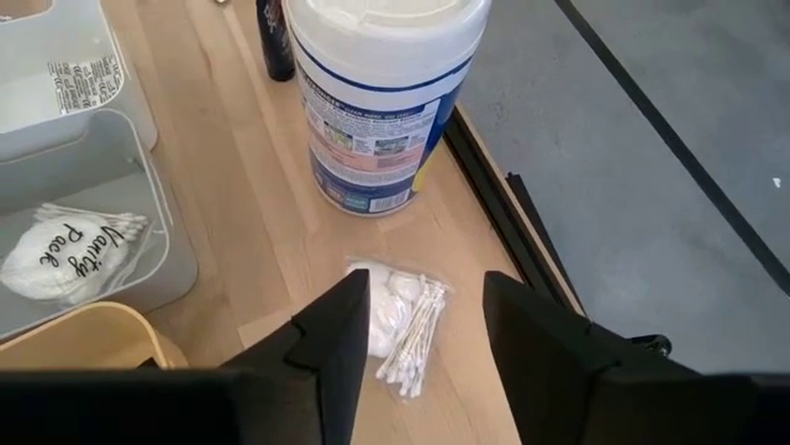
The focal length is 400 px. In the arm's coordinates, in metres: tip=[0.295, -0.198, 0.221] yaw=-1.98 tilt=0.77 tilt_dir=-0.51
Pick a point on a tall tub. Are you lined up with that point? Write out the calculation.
Tall tub: at (375, 92)
Where the gripper would land if it went straight down: (378, 356)
Gap right in the picture: about -0.014 m
Gap up in the picture: about 0.115 m
Picture right, in the arm's axes = (cos(yaw), sin(yaw)) = (cos(-1.98), sin(-1.98)) = (-0.398, -0.917)
Picture up, in the arm's axes = (-sin(yaw), cos(yaw)) = (0.917, -0.398)
Move = gap right * picture right + gap up * picture up = -0.014 * (-0.398, -0.917) + 0.115 * (0.917, -0.398) = (0.111, -0.033) m
Target = tip + move = (0.295, -0.198) + (0.111, -0.033) = (0.406, -0.231) m
Length of the move = sqrt(0.111^2 + (-0.033)^2) = 0.116 m
Lined up (within 0.02 m)? 0.116 >= 0.02, so no
